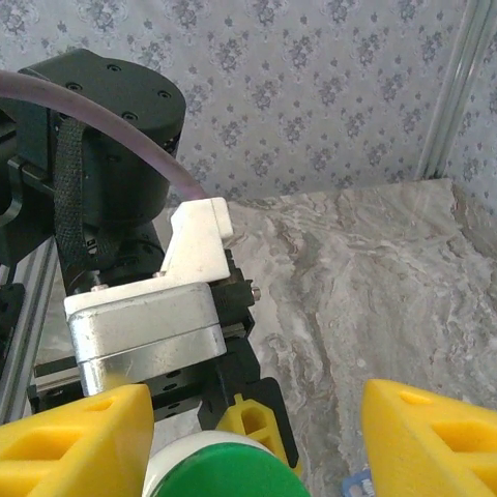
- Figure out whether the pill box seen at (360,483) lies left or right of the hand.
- Right.
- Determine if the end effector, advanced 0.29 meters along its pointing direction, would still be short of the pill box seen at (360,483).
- No.
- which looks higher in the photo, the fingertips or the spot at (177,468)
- The fingertips.
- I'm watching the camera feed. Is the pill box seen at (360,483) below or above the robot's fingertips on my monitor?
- Below.
